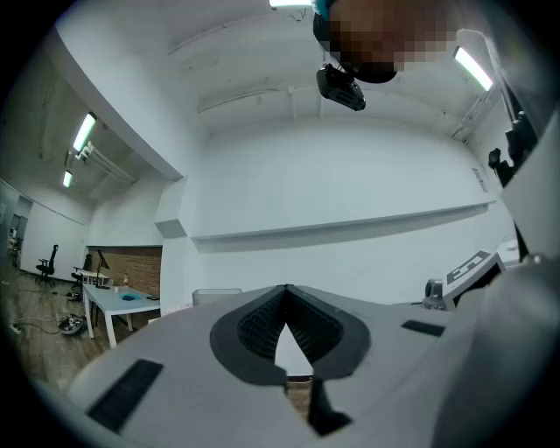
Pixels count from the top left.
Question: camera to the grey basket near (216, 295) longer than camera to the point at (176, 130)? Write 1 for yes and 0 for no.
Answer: 0

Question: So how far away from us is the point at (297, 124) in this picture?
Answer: 152.6 centimetres

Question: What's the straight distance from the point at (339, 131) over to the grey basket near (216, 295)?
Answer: 211.6 centimetres

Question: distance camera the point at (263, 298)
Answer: 8.5 centimetres

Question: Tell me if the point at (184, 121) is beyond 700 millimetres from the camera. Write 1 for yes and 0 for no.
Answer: 1

